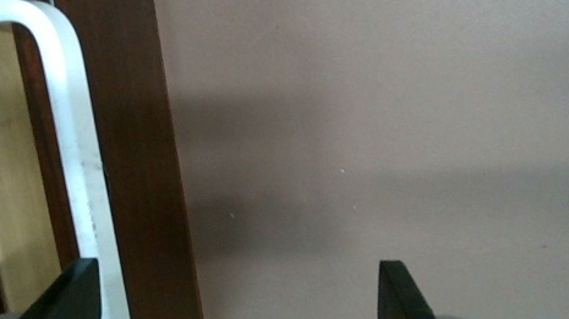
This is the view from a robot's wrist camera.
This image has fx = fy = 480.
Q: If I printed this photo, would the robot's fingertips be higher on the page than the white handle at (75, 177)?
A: No.
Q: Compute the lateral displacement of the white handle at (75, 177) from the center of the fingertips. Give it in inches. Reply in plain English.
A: To be in line with the white handle at (75, 177), the fingertips should slide 2.2 in to the left.
